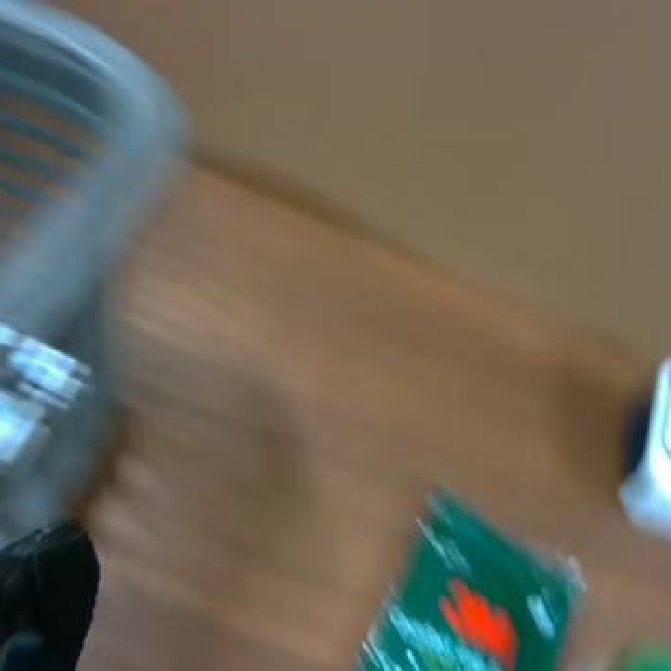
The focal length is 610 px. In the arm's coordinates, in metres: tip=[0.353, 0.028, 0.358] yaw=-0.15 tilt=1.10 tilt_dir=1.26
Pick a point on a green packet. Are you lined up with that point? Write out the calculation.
Green packet: at (485, 602)
Going straight down, the gripper lands: below the image
Error right in the image ≈ 0.171 m
Error up in the image ≈ 0.073 m
Image right, in the arm's axes = (cos(yaw), sin(yaw)) = (cos(-0.15), sin(-0.15)) = (0.989, -0.149)
Image up, in the arm's axes = (-sin(yaw), cos(yaw)) = (0.149, 0.989)
Move = error right × image right + error up × image up = 0.171 × (0.989, -0.149) + 0.073 × (0.149, 0.989) = (0.180, 0.047) m
New position = tip + move = (0.353, 0.028) + (0.180, 0.047) = (0.533, 0.075) m
Distance to move = √(0.180² + 0.047²) = 0.186 m
Lined up (within 0.02 m)? 0.186 ≥ 0.02, so no
